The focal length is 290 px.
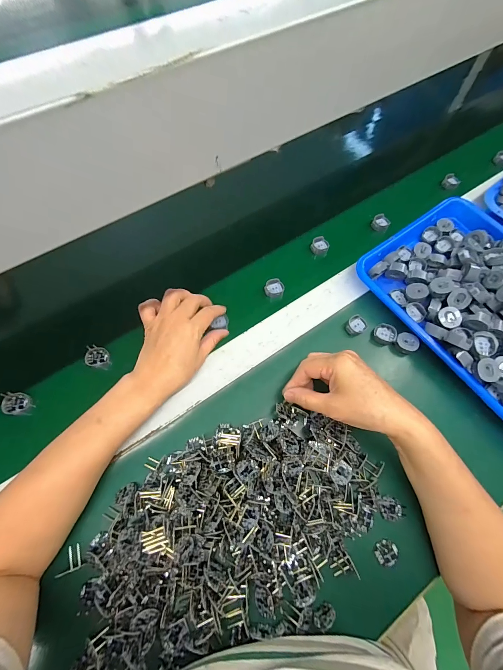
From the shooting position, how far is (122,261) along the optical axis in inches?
31.53

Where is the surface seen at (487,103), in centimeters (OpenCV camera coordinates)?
(106.2, -104.2, 131.1)

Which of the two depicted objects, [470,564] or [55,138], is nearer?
[55,138]

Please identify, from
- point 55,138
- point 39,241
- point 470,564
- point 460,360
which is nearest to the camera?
point 55,138

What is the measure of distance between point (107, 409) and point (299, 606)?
27.5 cm

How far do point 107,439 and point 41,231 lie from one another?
0.740ft

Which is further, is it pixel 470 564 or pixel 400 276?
pixel 400 276

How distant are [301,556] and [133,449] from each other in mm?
219

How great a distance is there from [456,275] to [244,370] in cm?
31.9

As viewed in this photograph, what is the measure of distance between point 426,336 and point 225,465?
0.300 m

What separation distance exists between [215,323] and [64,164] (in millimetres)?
285

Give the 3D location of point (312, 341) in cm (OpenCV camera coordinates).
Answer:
(8.4, 0.9, 40.4)

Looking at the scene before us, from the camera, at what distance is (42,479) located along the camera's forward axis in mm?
270

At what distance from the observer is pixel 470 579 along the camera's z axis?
10.93 inches

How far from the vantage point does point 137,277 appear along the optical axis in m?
0.828

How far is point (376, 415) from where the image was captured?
27.8cm

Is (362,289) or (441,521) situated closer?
(441,521)

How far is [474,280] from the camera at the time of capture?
386 millimetres

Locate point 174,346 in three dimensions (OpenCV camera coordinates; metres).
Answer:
(-0.089, 0.013, 0.340)

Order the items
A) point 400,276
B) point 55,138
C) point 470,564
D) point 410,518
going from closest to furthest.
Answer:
1. point 55,138
2. point 470,564
3. point 410,518
4. point 400,276

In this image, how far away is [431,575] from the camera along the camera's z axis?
30.5cm

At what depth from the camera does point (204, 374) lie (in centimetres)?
38.1

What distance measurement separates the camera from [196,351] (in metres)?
0.352
